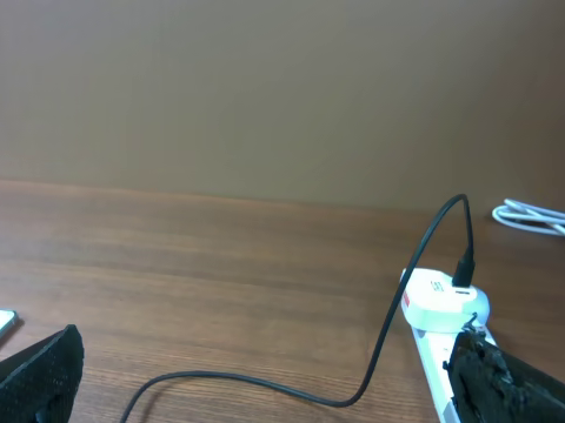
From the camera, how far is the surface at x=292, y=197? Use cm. Seen from the camera, the surface at x=292, y=197 lies at a depth of 64.2 centimetres.
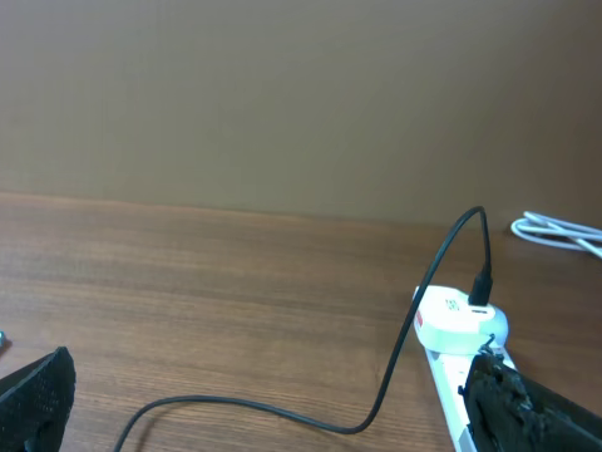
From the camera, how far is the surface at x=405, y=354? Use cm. Seen from the camera, the surface at x=405, y=354 lies at a depth of 38.0 centimetres.
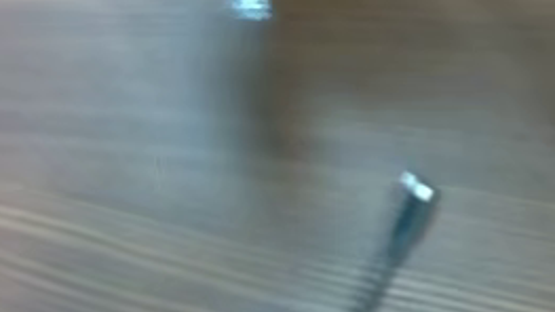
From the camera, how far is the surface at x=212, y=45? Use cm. Seen from the camera, the surface at x=212, y=45 lies at a depth of 40.4 centimetres.
